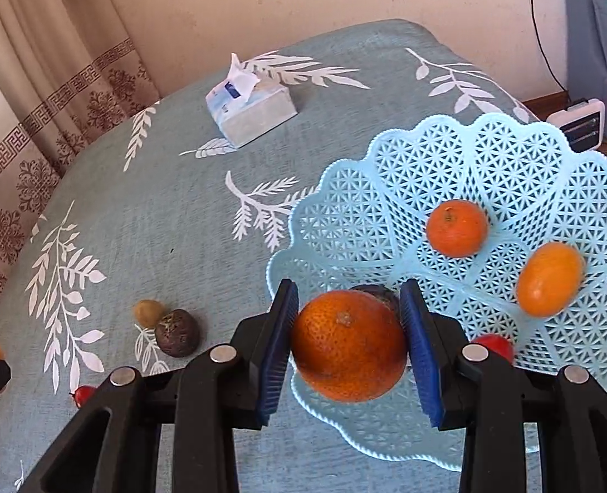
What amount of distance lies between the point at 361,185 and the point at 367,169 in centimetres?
1.2

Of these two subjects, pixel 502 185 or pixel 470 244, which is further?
pixel 502 185

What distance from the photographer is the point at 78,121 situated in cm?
72.6

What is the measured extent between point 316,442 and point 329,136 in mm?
292

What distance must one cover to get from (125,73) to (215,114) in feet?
2.958

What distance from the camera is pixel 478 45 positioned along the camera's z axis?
3.371 ft

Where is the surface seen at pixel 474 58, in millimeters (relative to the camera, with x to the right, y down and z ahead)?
(660, -730, 1069)

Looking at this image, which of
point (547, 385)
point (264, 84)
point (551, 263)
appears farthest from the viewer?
point (264, 84)

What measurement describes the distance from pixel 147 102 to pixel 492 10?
1.346m

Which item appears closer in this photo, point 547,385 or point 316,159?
point 547,385

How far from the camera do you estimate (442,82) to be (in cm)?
33.7

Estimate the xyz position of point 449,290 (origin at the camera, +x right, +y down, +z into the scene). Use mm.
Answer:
(90, 29, 200)

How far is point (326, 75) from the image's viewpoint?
17.53 inches

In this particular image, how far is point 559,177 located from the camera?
0.557ft

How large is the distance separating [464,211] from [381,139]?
0.260ft

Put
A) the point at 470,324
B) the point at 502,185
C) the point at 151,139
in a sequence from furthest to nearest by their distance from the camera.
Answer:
the point at 151,139
the point at 502,185
the point at 470,324

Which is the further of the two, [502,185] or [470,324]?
[502,185]

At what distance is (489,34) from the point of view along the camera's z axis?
98.9cm

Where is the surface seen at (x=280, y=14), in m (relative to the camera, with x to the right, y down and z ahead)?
(-0.099, -0.773, 0.962)

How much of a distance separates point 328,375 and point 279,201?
0.235 meters

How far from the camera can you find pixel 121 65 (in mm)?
962

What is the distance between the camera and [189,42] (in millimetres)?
1010

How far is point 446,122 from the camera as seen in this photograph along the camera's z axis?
21.3 cm
